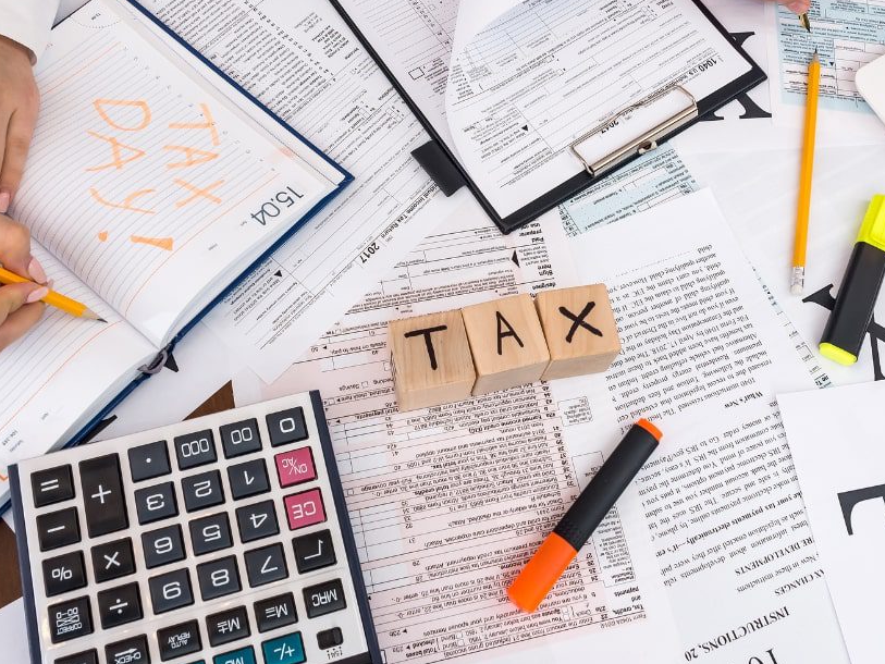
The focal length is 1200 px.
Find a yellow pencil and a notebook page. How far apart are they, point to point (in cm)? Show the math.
Yellow pencil: pixel (804, 177), depth ≈ 84.9 cm
Notebook page: pixel (151, 172), depth ≈ 79.0 cm
Gap in the image plane ≈ 44.7 cm
Depth gap = 84.9 - 79.0 = 5.9 cm
Distance = √(gap in the image plane² + depth gap²) = √(44.7² + 5.9²) = 45.1 cm
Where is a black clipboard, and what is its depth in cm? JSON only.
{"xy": [442, 151], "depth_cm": 83.2}
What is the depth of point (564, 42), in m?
0.876
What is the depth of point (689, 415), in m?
0.777
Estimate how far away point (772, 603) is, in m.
0.736
